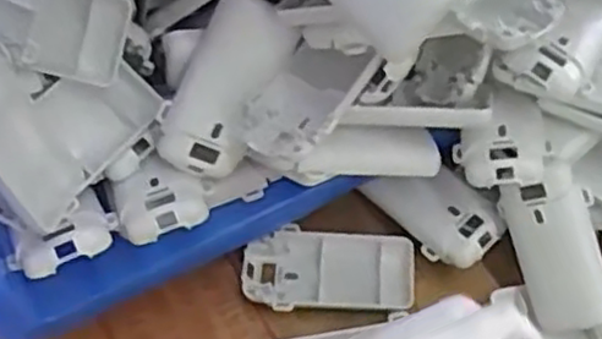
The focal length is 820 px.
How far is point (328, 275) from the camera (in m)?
0.47
